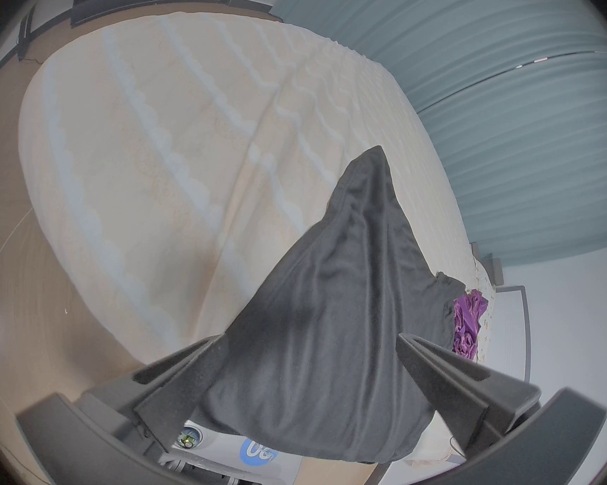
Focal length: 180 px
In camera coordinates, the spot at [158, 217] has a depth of 10.9 cm.
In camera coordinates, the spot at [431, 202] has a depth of 51.4 cm.
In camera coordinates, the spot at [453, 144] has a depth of 103.4 cm.
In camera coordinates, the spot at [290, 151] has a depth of 19.3 cm.
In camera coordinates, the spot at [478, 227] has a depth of 128.3 cm.
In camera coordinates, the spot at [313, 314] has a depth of 16.8 cm.
